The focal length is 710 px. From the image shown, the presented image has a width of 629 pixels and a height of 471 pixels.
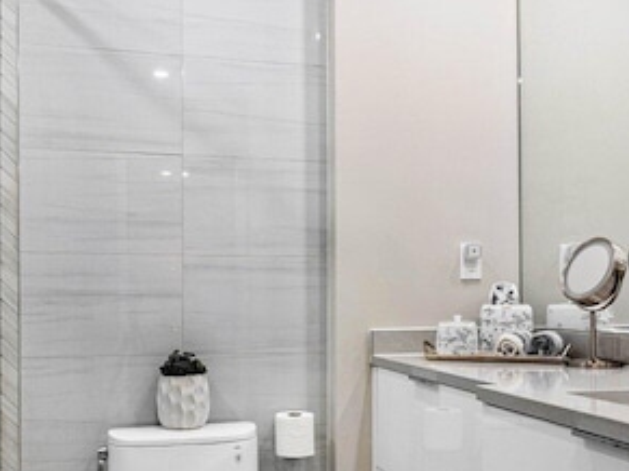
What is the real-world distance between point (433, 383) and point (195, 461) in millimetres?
716

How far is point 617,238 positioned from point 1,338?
71.6 inches

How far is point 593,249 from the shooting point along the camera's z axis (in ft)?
6.22

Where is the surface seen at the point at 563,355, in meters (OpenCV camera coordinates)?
(0.71, 0.35, 2.01)

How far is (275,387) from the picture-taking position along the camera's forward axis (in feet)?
7.35

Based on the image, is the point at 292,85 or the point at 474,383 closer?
the point at 474,383

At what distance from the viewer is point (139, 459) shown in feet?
6.33

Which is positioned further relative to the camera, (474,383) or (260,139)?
(260,139)

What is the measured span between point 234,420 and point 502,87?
141cm

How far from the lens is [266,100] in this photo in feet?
7.67

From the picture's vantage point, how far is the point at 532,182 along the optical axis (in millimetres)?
2378

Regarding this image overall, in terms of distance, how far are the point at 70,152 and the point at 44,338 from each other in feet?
1.86

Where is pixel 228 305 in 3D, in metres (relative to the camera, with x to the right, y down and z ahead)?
(-0.28, 0.23, 2.24)

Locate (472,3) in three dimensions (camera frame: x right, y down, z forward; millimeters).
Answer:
(519, -755, 2450)

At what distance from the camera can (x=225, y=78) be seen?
2.32 m

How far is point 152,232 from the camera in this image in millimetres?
2207

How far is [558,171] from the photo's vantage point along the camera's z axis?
2291 mm

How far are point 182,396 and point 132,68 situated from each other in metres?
1.02

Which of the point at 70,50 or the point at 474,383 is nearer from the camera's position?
the point at 474,383

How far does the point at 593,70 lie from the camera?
221cm

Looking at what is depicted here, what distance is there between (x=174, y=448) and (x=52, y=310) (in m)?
0.57
